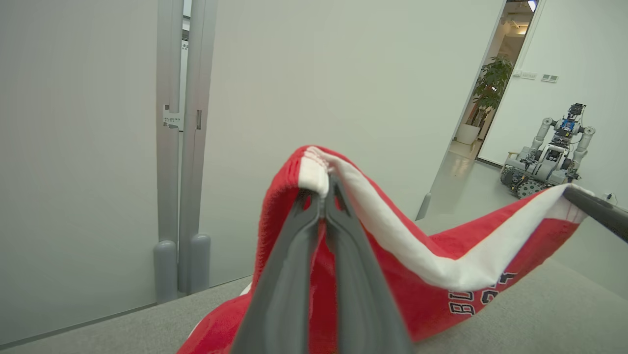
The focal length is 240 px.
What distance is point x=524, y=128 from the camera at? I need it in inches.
122.6 inches
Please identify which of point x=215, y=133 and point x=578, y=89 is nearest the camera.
point x=215, y=133
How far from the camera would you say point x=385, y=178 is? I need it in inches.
32.3 inches
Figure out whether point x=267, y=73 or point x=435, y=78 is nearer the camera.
point x=267, y=73
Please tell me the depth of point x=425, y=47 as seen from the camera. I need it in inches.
26.9 inches
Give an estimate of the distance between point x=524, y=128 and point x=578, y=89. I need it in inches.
26.5 inches
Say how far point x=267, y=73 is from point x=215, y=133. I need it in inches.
5.9 inches
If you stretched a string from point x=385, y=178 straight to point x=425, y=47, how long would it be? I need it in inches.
16.2 inches
